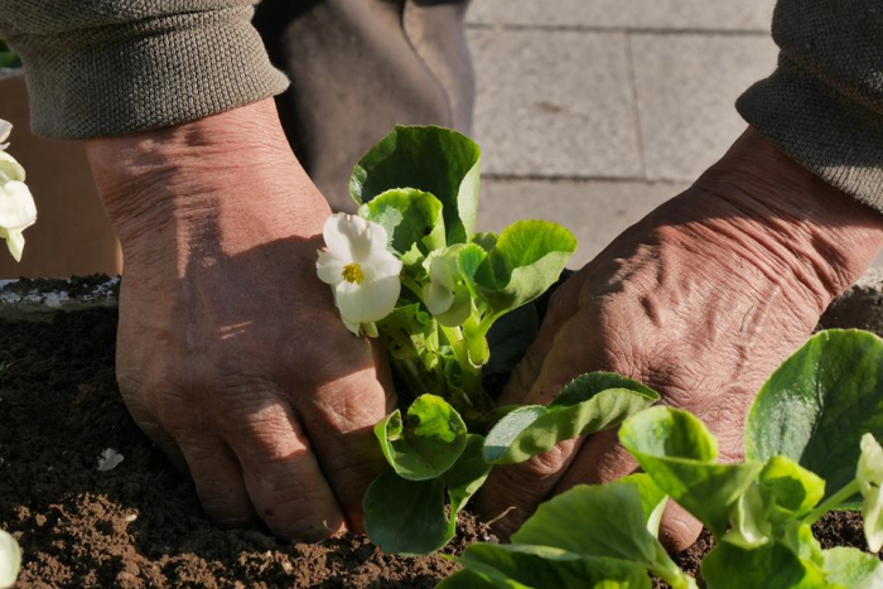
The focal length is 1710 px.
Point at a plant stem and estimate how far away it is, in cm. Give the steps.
Position in the image: (463, 358)
Endpoints: (449, 327), (477, 390)
Apparent size = sqrt((477 - 449)^2 + (390 - 327)^2) = 69 px
Physical size ≈ 2.6 cm
Distance from the camera = focal length * physical size / apparent size = 1710 * 2.6 / 69 = 64.4 cm
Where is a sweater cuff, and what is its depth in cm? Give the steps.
Position in the image: (146, 75)
Endpoints: (30, 90), (265, 57)
Apparent size = sqrt((265 - 30)^2 + (90 - 57)^2) = 237 px
Physical size ≈ 9.6 cm
Distance from the camera = focal length * physical size / apparent size = 1710 * 9.6 / 237 = 69.3 cm
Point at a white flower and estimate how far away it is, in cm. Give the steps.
Position in the image: (358, 270)
Endpoints: (345, 213), (372, 322)
Apparent size = sqrt((372 - 345)^2 + (322 - 213)^2) = 112 px
Physical size ≈ 4.0 cm
Distance from the camera = focal length * physical size / apparent size = 1710 * 4.0 / 112 = 61.1 cm
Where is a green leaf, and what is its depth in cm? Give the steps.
Position in the image: (567, 416)
Endpoints: (485, 450), (645, 386)
Apparent size = sqrt((645 - 485)^2 + (450 - 386)^2) = 172 px
Physical size ≈ 5.8 cm
Distance from the camera = focal length * physical size / apparent size = 1710 * 5.8 / 172 = 57.7 cm
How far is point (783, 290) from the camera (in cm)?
69.0
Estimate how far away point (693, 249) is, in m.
0.685
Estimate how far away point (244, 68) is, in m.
0.696
